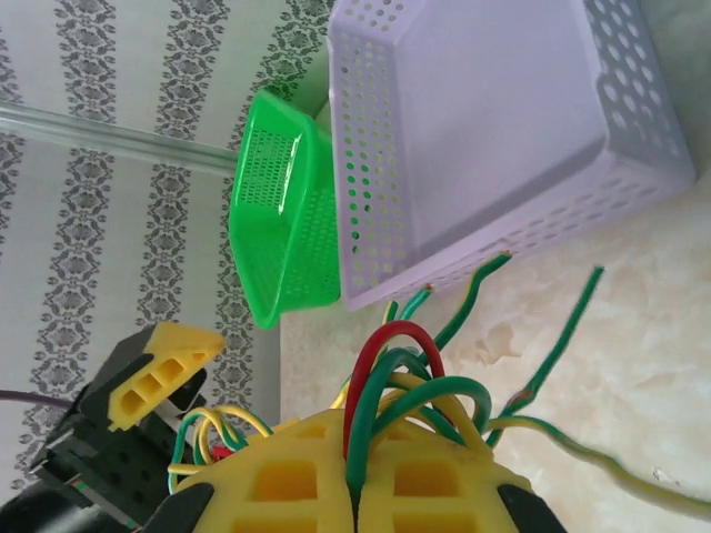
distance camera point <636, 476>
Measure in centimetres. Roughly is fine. 23 centimetres
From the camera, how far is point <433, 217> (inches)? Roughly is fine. 16 inches
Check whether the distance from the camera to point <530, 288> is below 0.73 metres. Yes
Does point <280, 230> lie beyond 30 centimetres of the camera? Yes
